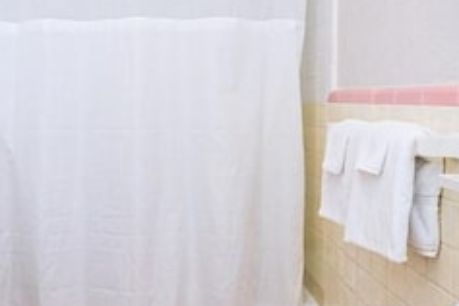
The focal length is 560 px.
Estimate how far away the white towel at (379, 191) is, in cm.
118.8
